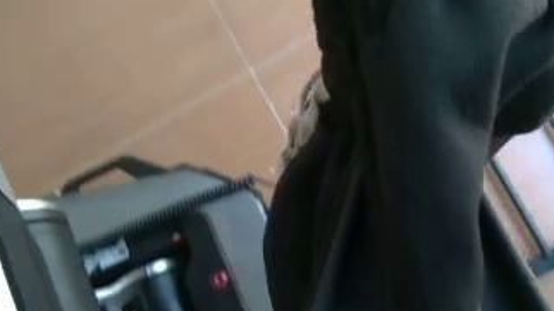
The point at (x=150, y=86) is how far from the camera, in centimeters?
143.9
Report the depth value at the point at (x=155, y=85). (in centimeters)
143.7
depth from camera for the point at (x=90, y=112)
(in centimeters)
146.8
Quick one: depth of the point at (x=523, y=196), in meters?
1.124
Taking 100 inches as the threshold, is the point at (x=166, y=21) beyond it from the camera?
No
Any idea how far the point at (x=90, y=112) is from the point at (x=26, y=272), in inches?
40.6
